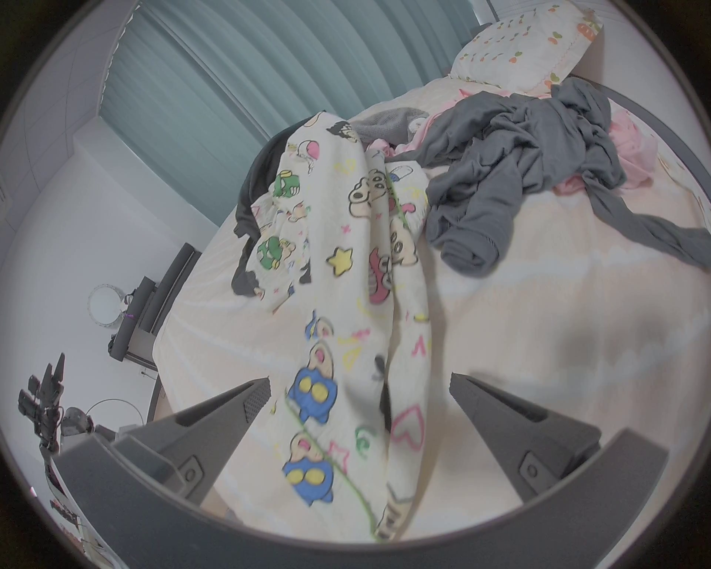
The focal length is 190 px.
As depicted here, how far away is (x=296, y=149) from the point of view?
20.6cm

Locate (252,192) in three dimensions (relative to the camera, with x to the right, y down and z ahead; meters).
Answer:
(-0.185, -0.167, 0.300)

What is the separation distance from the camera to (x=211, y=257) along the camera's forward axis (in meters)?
0.752

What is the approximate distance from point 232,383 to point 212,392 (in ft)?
0.225

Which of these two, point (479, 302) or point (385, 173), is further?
point (385, 173)

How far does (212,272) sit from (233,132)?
1.522m

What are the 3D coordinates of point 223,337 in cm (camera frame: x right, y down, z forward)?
(-23.5, 9.3, 29.4)

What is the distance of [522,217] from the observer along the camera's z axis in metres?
0.127

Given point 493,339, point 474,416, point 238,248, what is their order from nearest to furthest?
1. point 474,416
2. point 493,339
3. point 238,248

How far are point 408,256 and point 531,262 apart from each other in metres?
0.095

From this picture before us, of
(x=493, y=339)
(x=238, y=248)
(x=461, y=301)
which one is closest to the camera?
(x=493, y=339)

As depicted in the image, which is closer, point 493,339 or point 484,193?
point 493,339

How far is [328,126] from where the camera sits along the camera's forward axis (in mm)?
185

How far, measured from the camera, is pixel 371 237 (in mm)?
147

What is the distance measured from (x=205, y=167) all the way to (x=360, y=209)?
2.423 m

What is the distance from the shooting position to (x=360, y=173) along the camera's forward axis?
0.524ft

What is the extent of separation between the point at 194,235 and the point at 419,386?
3.005 m

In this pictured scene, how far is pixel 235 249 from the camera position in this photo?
20.92 inches

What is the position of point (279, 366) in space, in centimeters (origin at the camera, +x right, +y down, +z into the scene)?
(-8.1, 8.8, 18.8)

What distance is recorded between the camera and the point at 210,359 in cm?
28.1

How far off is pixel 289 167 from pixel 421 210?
184 mm

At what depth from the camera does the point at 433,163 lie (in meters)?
0.227

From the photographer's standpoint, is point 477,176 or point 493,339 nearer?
point 493,339
